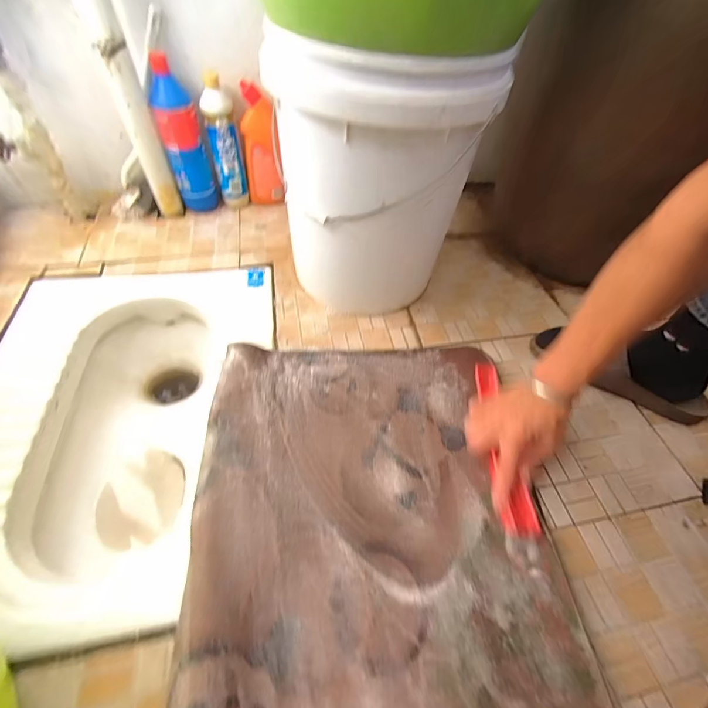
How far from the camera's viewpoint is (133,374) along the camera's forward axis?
65.1 centimetres

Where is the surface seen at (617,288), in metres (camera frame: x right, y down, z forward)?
(0.240, -0.059, 0.317)

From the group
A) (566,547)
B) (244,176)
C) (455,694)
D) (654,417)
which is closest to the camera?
(455,694)

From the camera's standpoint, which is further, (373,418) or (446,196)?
(373,418)

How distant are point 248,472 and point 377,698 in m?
0.249

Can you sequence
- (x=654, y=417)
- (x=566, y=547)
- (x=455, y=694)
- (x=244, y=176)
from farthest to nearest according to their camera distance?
(x=244, y=176) > (x=654, y=417) > (x=566, y=547) > (x=455, y=694)

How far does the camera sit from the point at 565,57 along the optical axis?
397 mm

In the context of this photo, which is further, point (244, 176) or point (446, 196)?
point (244, 176)

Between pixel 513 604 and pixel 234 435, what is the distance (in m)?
0.367

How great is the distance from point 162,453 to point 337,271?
395 millimetres

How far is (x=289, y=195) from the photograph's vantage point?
0.470 m

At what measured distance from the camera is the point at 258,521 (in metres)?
0.396

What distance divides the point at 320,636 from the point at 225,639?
0.296ft

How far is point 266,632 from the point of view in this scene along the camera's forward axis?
13.21 inches

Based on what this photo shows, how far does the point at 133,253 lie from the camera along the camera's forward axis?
679 millimetres

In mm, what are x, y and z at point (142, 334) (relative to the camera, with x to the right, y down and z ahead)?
(-393, -37, 649)

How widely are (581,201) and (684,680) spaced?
563 mm

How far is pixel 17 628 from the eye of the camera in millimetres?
322

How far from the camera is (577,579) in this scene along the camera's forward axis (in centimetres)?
38.7

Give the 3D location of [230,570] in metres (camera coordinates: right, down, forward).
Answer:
(-0.126, 0.220, 0.355)

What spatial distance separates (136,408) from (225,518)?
1.031 feet

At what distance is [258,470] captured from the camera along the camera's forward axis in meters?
0.429

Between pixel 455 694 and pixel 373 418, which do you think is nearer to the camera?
pixel 455 694
